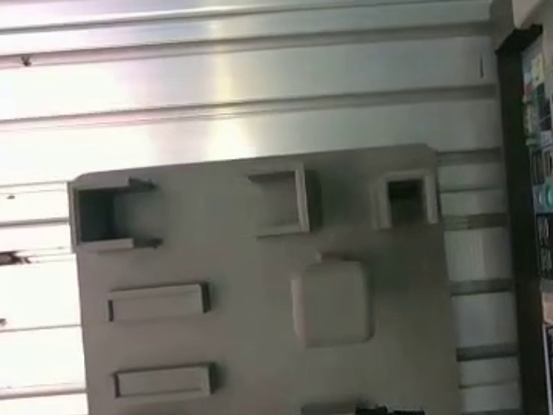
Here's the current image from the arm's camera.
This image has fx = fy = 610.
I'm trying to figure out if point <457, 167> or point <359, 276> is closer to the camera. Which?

point <359, 276>

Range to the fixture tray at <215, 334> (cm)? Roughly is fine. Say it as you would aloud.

thirty-six centimetres

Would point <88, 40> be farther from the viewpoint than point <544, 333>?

yep

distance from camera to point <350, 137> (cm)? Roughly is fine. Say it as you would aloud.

thirty-six centimetres

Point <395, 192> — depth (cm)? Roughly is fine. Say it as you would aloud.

thirty-three centimetres

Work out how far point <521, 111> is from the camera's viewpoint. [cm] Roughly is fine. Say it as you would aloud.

thirty-three centimetres

